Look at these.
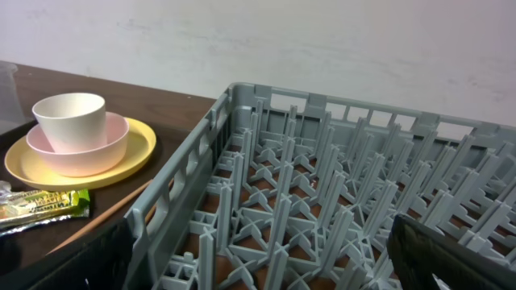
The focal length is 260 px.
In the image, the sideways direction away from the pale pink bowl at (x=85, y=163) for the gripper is right.
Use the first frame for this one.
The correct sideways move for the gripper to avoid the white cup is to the right.
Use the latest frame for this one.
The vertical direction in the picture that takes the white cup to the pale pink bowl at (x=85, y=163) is down.
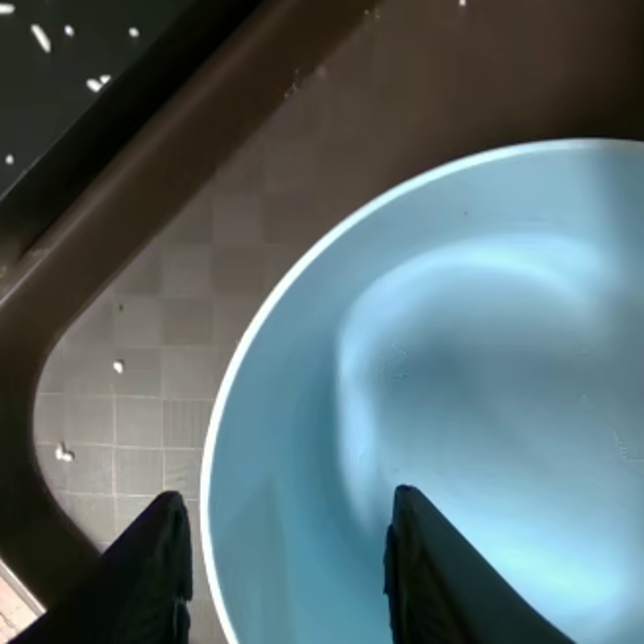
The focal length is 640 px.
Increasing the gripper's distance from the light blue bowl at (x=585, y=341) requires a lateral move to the left.
